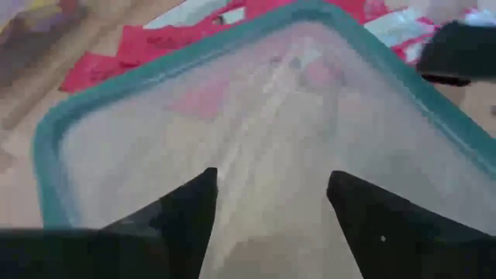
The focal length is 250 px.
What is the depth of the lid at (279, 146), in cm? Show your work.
Physical size ≈ 30.6 cm
Endpoints: (42, 208), (451, 103)
Size in pixels = √((451 − 42)² + (208 − 103)²) = 422 px
Depth = focal length × physical size ÷ size in pixels = 250 × 30.6 ÷ 422 = 18.1 cm
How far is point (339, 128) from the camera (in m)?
0.186
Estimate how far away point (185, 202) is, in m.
0.074
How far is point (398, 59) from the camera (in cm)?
20.7
